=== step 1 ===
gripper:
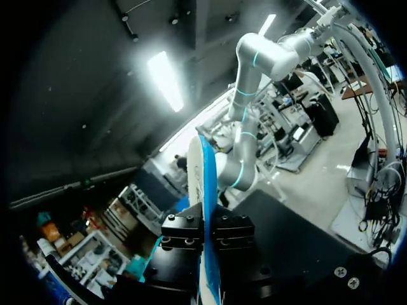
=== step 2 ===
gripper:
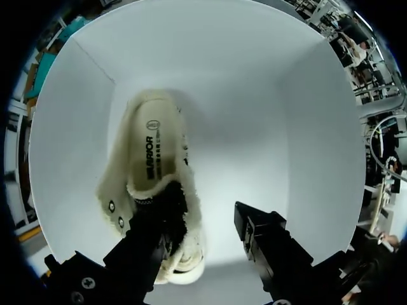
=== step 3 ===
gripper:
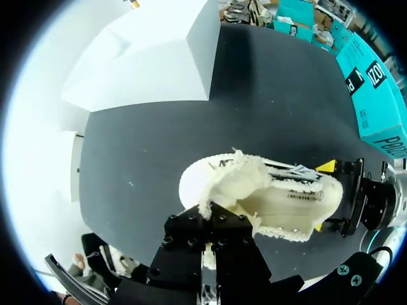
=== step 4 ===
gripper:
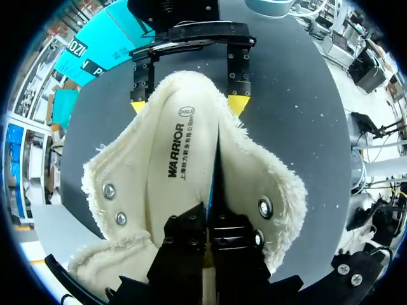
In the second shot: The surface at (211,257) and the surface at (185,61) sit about one foot from each other.
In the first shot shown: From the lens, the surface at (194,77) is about ten feet away.
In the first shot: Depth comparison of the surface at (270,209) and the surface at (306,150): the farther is the surface at (306,150).
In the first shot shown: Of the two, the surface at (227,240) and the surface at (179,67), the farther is the surface at (179,67).
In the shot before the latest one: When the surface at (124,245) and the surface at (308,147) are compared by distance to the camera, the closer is the surface at (308,147).
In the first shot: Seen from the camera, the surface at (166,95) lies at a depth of seven feet.
